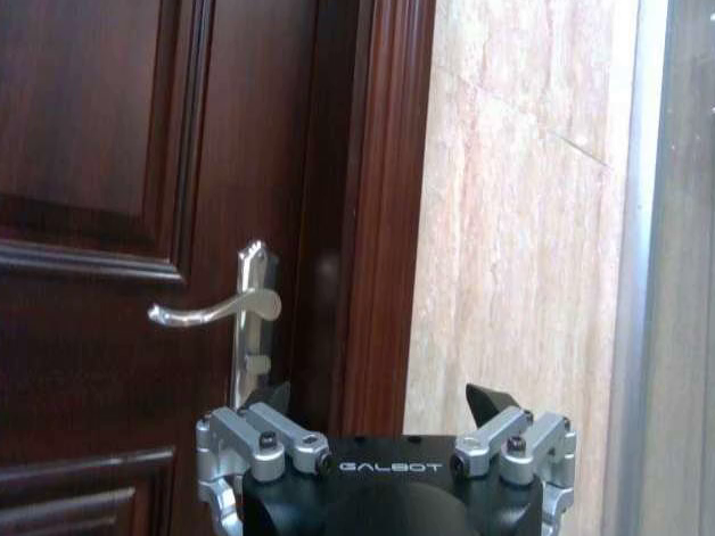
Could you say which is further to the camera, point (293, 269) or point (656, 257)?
point (656, 257)

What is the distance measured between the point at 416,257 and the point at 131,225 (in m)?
0.28

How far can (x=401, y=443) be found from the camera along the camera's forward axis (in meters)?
0.14

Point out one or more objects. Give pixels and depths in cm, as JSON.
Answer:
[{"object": "door", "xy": [128, 221], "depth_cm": 35.3}]

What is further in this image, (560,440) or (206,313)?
(206,313)

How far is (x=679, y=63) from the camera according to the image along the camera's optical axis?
2.092ft

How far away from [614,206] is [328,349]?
1.817 feet

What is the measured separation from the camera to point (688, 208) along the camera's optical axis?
2.014 ft

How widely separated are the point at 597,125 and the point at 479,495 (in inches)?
24.93

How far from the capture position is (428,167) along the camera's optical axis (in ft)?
1.36

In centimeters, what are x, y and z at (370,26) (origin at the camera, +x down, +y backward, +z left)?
(-18.1, -37.1, -1.3)

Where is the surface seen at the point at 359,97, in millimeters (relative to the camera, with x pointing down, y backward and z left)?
(-128, -370, -1)

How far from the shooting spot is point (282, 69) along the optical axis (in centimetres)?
42.0

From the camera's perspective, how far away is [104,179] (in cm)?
34.1

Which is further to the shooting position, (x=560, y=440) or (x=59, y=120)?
(x=59, y=120)

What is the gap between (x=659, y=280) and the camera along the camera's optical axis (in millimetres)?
630

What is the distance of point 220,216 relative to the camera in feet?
1.29

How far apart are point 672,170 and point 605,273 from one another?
0.592 ft
